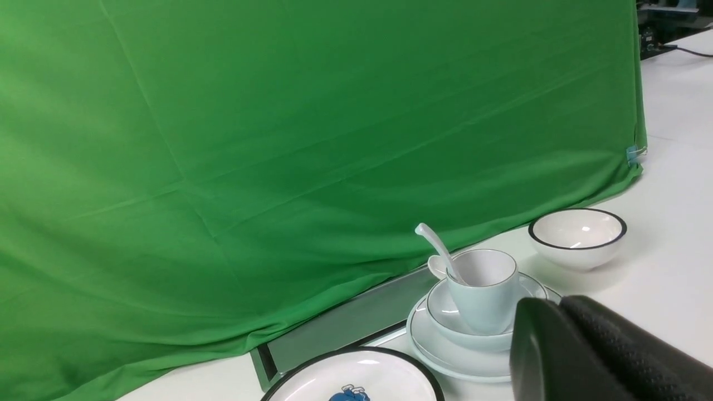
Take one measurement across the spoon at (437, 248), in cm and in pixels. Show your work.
True size ≈ 7.9 cm
Opposite edges: (418, 224), (462, 279)
Apparent size = √((462 − 418)² + (279 − 224)²) = 70 px
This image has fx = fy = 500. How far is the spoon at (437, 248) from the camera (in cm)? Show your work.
Depth = focal length × true size ÷ apparent size = 500 × 7.9 ÷ 70 = 56.4 cm
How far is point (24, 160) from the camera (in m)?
0.537
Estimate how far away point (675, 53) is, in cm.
161.1
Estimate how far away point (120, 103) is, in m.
0.546
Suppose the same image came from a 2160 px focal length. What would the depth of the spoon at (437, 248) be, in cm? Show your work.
Depth = focal length × true size ÷ apparent size = 2160 × 7.9 ÷ 70 = 243.8 cm
